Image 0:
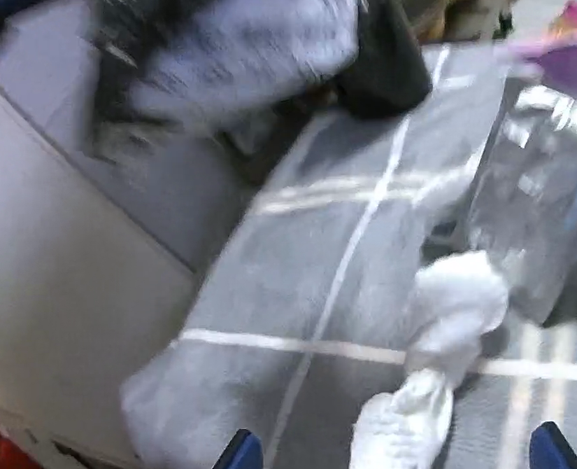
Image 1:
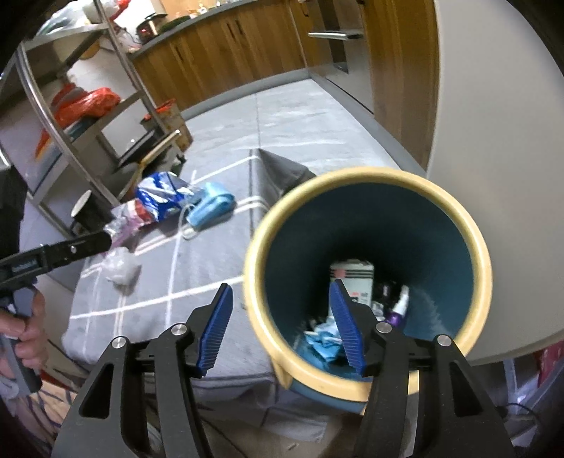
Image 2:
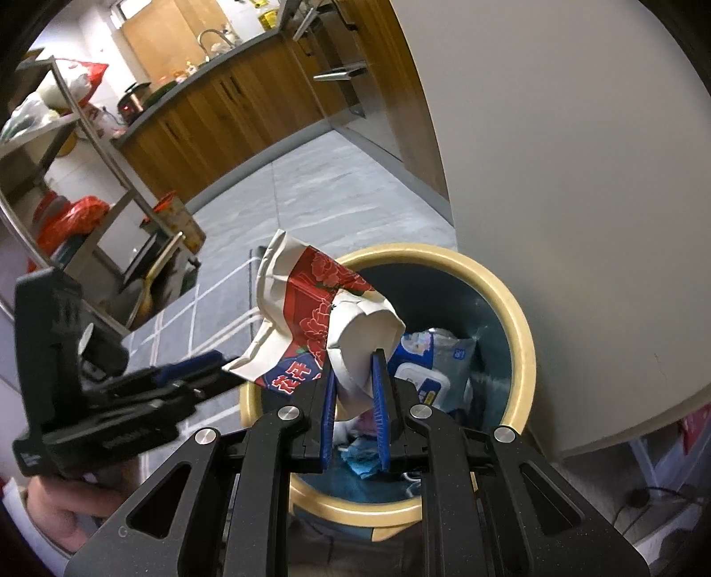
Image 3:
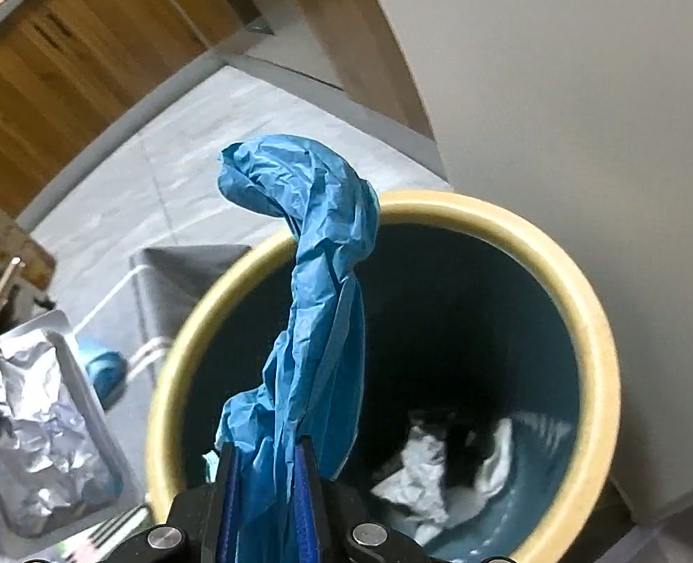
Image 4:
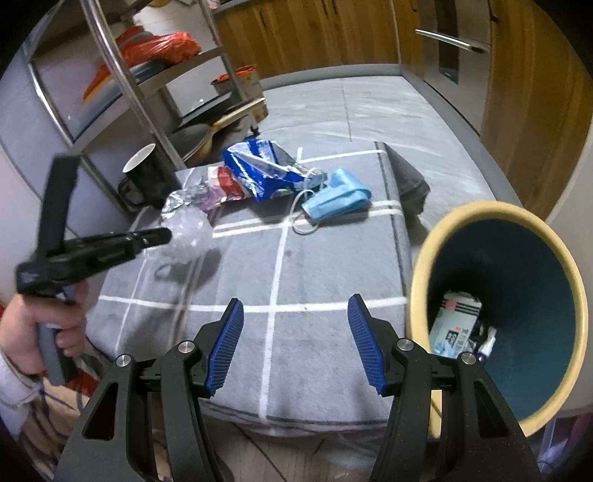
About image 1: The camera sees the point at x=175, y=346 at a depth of 6.2 centimetres.
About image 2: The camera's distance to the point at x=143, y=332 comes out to 46.2 centimetres.
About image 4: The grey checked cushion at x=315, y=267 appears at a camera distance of 24.6 centimetres.
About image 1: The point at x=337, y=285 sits 11.0 centimetres from the camera.
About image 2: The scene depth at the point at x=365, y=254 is 28.6 centimetres.
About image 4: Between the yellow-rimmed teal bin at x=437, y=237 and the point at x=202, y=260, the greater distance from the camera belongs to the point at x=202, y=260.
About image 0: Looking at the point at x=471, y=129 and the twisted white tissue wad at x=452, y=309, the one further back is the point at x=471, y=129.
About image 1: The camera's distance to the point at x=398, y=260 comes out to 32.1 centimetres.
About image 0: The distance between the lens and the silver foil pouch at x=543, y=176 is 16.1 centimetres.
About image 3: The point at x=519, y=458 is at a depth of 35.8 centimetres.
